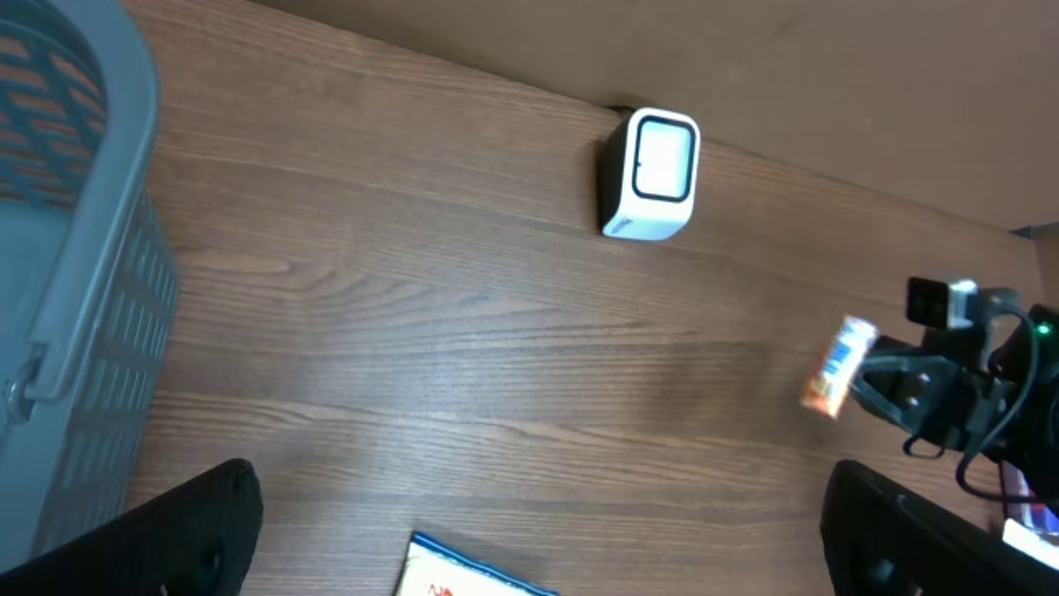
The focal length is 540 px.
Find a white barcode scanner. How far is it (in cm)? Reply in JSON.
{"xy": [649, 159], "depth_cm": 55.4}
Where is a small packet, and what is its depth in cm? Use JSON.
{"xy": [824, 391], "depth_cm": 39.4}
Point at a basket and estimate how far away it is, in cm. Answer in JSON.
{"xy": [86, 257], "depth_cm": 20.1}
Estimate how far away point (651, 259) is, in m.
0.626
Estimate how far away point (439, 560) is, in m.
0.458
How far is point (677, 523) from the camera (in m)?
0.570
